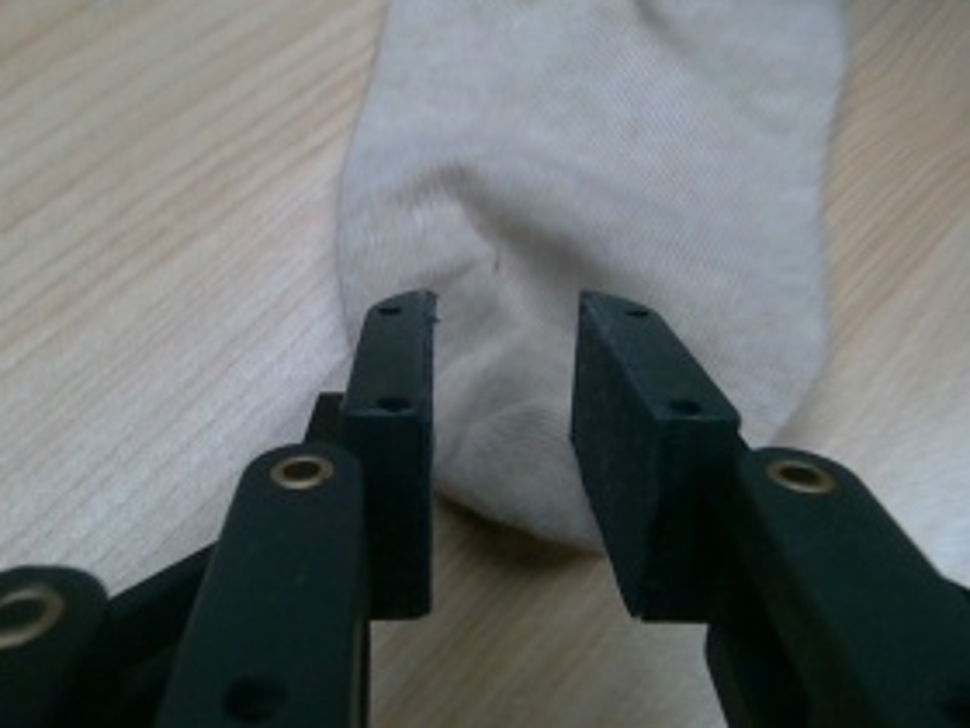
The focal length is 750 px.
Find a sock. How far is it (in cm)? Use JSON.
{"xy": [594, 136], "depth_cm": 13.0}
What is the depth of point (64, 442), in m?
0.121
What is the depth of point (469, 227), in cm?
11.9
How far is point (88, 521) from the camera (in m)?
0.115
